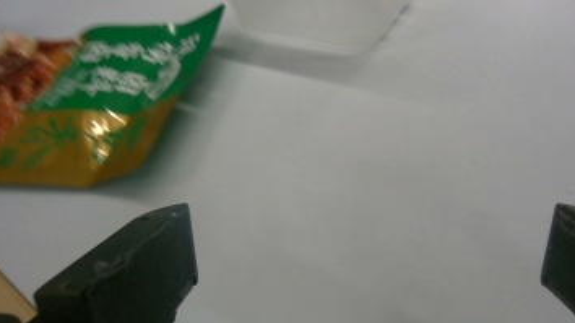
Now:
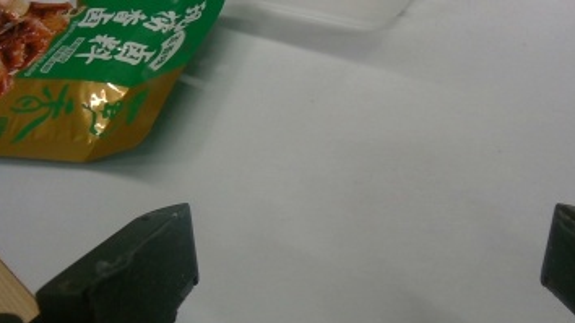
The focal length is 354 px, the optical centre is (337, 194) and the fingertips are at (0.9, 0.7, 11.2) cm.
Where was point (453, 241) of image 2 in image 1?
[445, 249]
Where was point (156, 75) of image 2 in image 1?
[154, 103]
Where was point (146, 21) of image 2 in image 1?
[145, 54]
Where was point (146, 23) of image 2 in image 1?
[145, 56]
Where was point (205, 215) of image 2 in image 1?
[203, 225]
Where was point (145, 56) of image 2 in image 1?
[145, 86]
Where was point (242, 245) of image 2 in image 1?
[239, 254]
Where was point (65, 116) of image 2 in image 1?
[70, 144]
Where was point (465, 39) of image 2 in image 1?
[441, 60]
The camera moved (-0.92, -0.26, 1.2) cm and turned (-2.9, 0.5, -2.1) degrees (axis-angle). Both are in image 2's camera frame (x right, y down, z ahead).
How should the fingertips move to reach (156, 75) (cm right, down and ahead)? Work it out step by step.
Same point in image 1: (154, 103)
Lens distortion: small
Corrected for the turn = (154, 103) rotated by (2.9, -0.5, 2.1) degrees = (151, 76)
Parallax in x = 151 - 156 = -5 px, too small to triangulate
Estimated depth ≈ 21.1 cm
Right of the camera = (x - centre x) × depth / focal length = (156 - 337) × 21.1 / 354 = -10.8 cm
Down from the camera = (y - centre y) × depth / focal length = (75 - 194) × 21.1 / 354 = -7.1 cm
From the fingertips = (right, down, depth) - fingertips = (-10.8, -7.1, 21.1) - (0.9, 0.7, 11.2) = (-11.7, -7.8, 9.9) cm
Would the fingertips close on that exact spot? no
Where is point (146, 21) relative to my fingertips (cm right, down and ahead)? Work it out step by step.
Same point in image 1: (145, 54)
Lens distortion: small
Corrected for the turn = (145, 54) rotated by (2.9, -0.5, 2.1) degrees = (142, 25)
Parallax in x = 142 - 146 = -4 px, too small to triangulate
Estimated depth ≈ 25.1 cm
Right of the camera = (x - centre x) × depth / focal length = (146 - 337) × 25.1 / 354 = -13.5 cm
Down from the camera = (y - centre y) × depth / focal length = (21 - 194) × 25.1 / 354 = -12.3 cm
From the fingertips = (right, down, depth) - fingertips = (-13.5, -12.3, 25.1) - (0.9, 0.7, 11.2) = (-14.4, -13.0, 13.9) cm
Would the fingertips close on that exact spot? no
